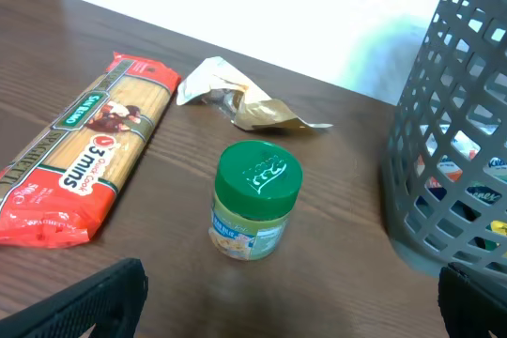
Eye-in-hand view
[request] If a push sent the long red pasta packet at [55, 188] sliding away from the beige wrapper, which direction would it head from the camera's viewpoint, right or left?
A) right
B) left
[reply] B) left
[request] Would moving the long red pasta packet at [55, 188] a bit to the left, as the camera sees it, bring it sideways closer to the green-lidded jar?
A) no
B) yes
[reply] A) no
[request] Would `dist(the beige wrapper) < dist(the long red pasta packet at [55, 188])` evaluate to true, with dist measured from the camera?
A) no
B) yes
[reply] A) no
[request] Adding atmospheric haze in post, where far objects fade toward gray, which of the beige wrapper or the green-lidded jar would keep more of its original color?
A) the green-lidded jar
B) the beige wrapper
[reply] A) the green-lidded jar
[request] With y measured downward from the top of the image, whose center has the higher y number, the green-lidded jar or the beige wrapper?
A) the green-lidded jar
B) the beige wrapper
[reply] A) the green-lidded jar
